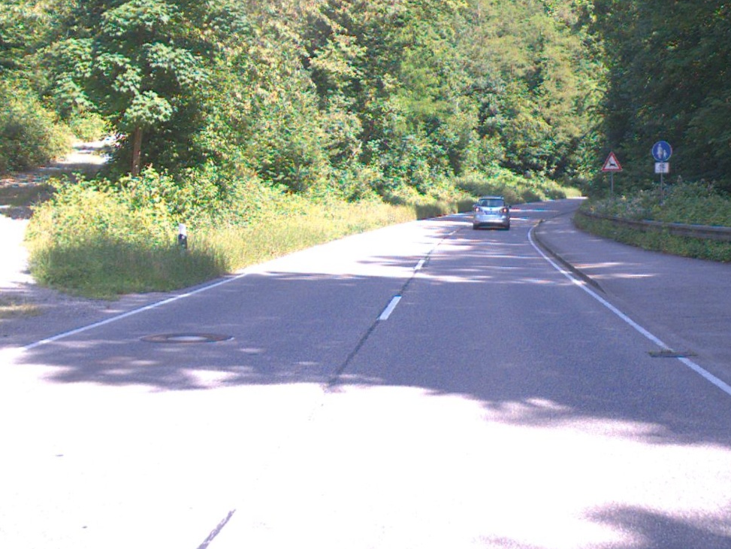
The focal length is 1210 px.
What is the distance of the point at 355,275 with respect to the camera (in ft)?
83.8

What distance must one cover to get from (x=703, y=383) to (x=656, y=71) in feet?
129

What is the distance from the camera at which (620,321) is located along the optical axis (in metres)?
16.8

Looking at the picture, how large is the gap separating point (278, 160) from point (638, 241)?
2341 cm

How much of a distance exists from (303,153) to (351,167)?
15.0 metres

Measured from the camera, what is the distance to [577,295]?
21.1 metres

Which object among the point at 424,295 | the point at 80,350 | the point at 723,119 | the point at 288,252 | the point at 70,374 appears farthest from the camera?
the point at 723,119

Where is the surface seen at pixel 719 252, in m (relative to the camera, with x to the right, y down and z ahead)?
(8.20, -0.47, 27.58)

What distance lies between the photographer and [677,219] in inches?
1265

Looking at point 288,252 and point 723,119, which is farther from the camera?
point 723,119

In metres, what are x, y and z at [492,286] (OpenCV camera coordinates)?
(2.45, 0.21, 23.40)

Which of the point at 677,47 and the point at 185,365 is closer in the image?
the point at 185,365

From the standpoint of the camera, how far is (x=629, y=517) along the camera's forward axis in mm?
6068

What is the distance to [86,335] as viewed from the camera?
1439cm

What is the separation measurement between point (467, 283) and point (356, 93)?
152 feet

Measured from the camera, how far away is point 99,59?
27231mm

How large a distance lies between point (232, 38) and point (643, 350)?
75.4ft

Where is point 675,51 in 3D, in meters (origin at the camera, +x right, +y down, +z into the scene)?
(13.13, -9.01, 50.27)

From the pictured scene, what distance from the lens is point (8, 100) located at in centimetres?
4523

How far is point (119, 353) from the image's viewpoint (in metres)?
12.8

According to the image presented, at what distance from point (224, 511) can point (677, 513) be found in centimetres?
232

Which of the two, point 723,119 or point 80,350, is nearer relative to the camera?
point 80,350

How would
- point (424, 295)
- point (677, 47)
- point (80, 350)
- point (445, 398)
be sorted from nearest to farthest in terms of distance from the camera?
point (445, 398)
point (80, 350)
point (424, 295)
point (677, 47)
